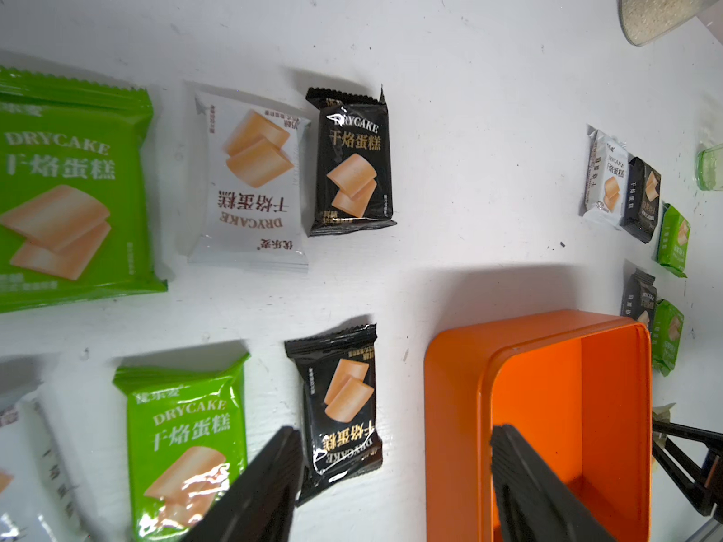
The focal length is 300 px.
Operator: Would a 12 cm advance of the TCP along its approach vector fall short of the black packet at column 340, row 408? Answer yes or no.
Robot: No
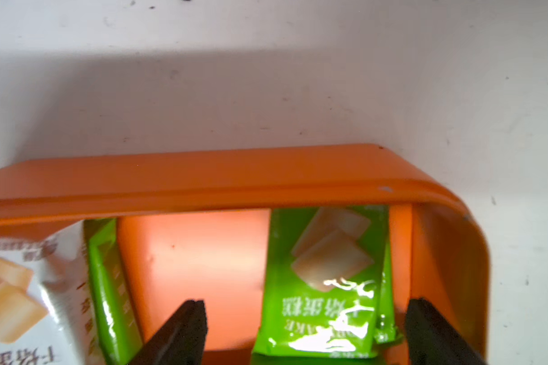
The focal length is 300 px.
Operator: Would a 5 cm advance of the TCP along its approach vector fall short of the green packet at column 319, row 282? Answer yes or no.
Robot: No
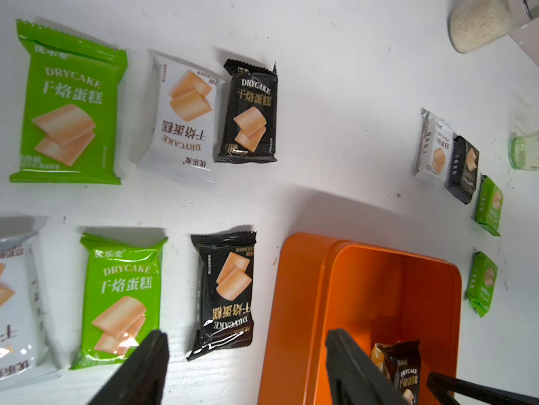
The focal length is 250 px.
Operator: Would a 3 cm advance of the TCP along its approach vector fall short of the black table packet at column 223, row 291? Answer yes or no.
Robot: Yes
